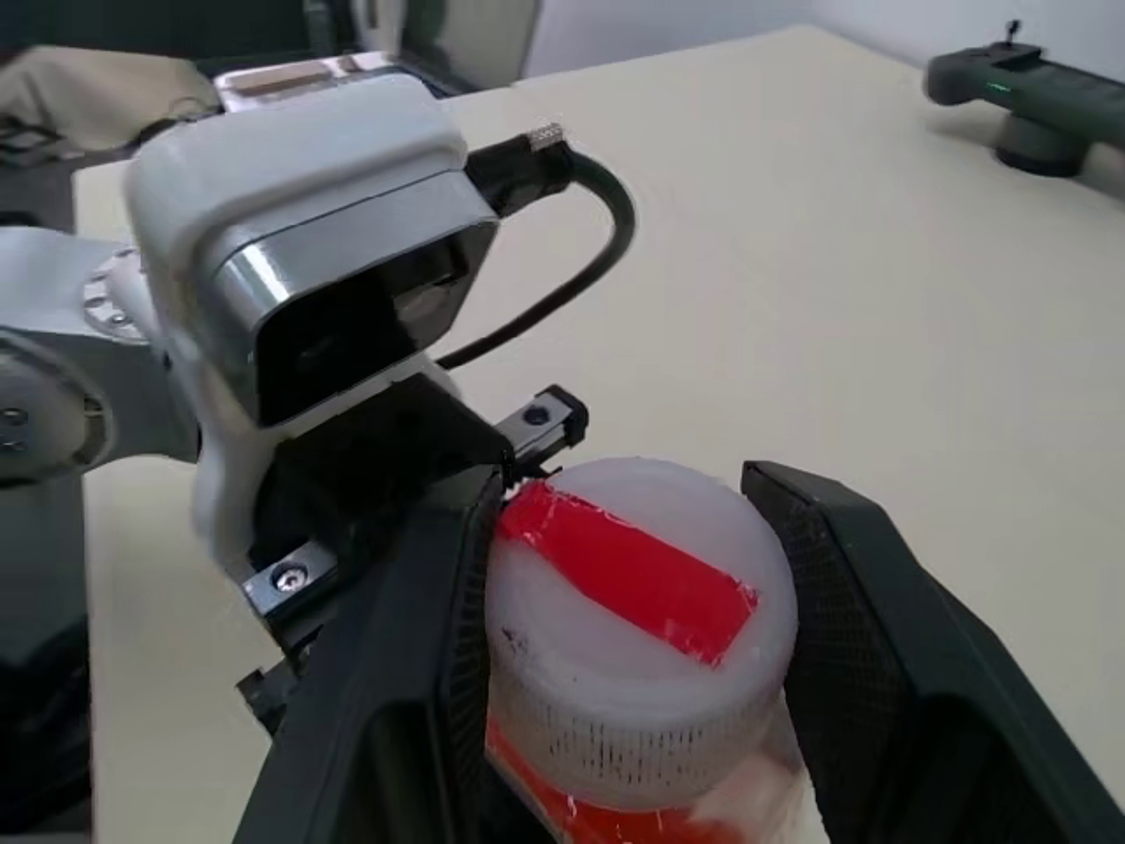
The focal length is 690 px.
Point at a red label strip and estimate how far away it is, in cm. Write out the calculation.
Location: (686, 602)
Endpoints: (506, 506), (738, 631)
Apparent size = sqrt((738 - 506)**2 + (631 - 506)**2) = 264 px
Actual size ~ 3.1 cm
Depth = focal length * actual size / apparent size = 690 * 3.1 / 264 = 8.1 cm
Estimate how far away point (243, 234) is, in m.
0.09
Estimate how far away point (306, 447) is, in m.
0.14
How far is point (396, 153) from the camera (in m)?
0.10
